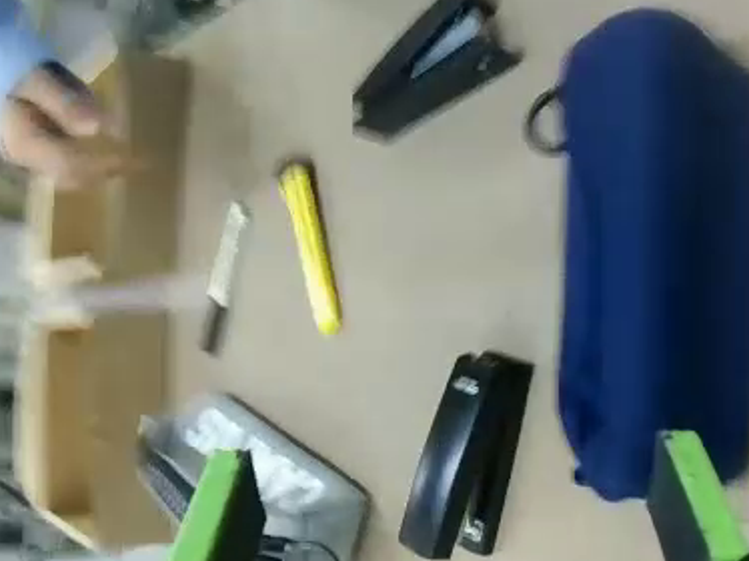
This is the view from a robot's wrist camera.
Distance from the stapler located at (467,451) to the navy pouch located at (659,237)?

About 7 in.

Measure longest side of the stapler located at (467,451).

That's around 5 in.

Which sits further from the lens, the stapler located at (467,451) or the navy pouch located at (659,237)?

the stapler

